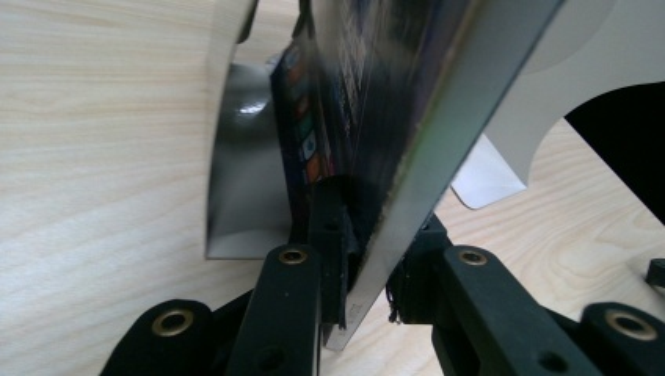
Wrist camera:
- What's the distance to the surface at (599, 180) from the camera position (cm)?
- About 35.6 cm.
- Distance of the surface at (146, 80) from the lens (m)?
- Somewhere near 0.187 m.
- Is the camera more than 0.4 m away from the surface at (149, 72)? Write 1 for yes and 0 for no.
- 0
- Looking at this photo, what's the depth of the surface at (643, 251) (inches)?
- 12.1 in from the camera.
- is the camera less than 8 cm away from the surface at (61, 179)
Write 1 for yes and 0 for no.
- 0
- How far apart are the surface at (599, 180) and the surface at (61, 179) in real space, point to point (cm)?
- It comes to 44.9 cm.
